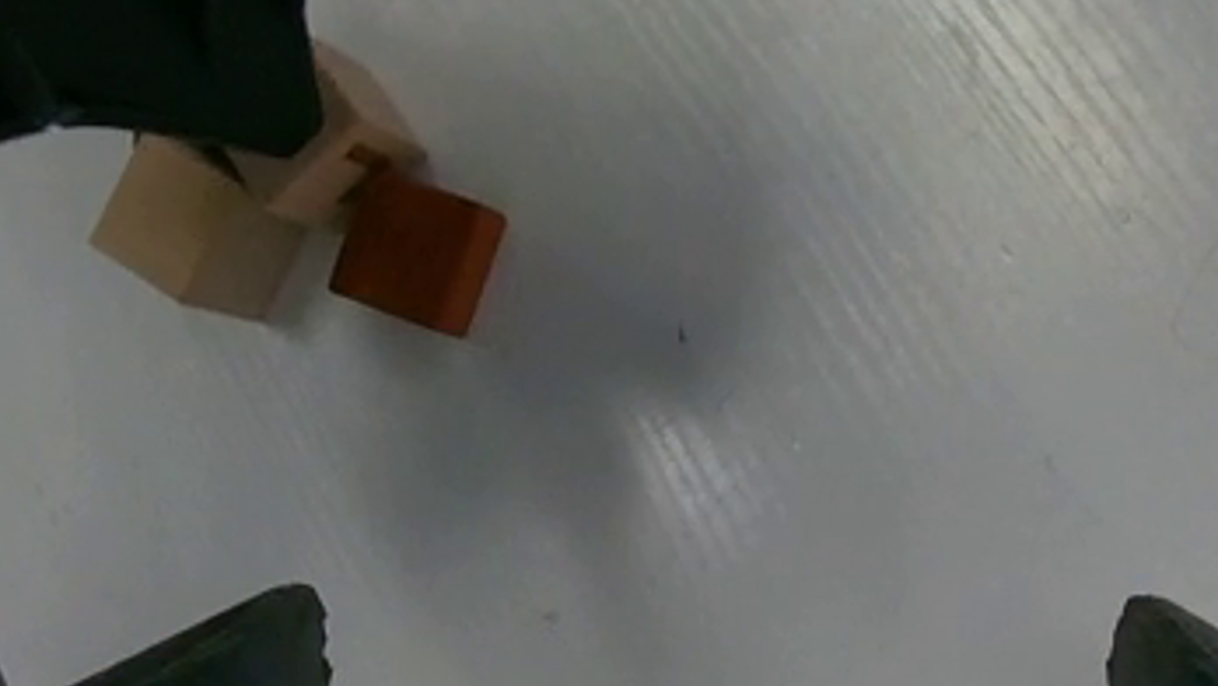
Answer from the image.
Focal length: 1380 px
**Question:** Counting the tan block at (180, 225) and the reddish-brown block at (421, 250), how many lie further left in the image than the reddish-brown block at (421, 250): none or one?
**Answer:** One.

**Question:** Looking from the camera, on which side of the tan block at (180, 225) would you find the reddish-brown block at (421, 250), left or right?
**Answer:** Right.

